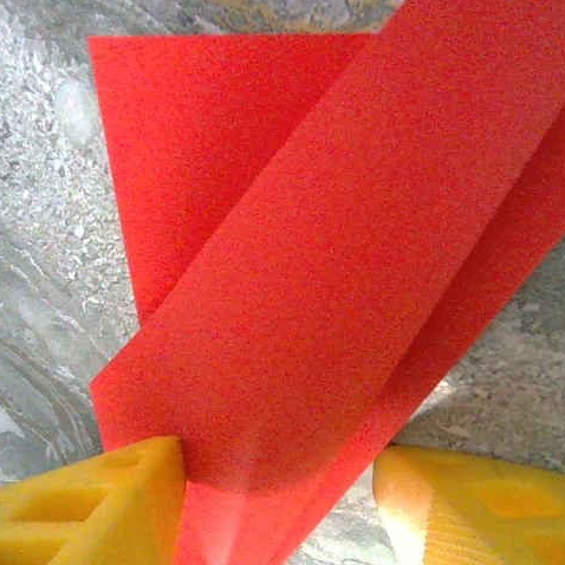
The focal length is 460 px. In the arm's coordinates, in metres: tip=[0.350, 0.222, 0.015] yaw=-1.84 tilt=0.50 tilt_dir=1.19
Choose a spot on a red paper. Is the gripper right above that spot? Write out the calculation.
Red paper: pixel (272, 345)
Going straight down, the gripper lands at: (294, 456)
Error right in the image ≈ 0.000 m
Error up in the image ≈ 0.028 m
Image right, in the arm's axes = (cos(yaw), sin(yaw)) = (cos(-1.84), sin(-1.84)) = (-0.266, -0.964)
Image up, in the arm's axes = (-sin(yaw), cos(yaw)) = (0.964, -0.266)
Move = error right × image right + error up × image up = 0.000 × (-0.266, -0.964) + 0.028 × (0.964, -0.266) = (0.027, -0.007) m
Goal = tip + move = (0.350, 0.222) + (0.027, -0.007) = (0.377, 0.215) m
Length of the move = √(0.027² + (-0.007)²) = 0.028 m
Lined up (within 0.02 m)? 0.028 ≥ 0.02, so no
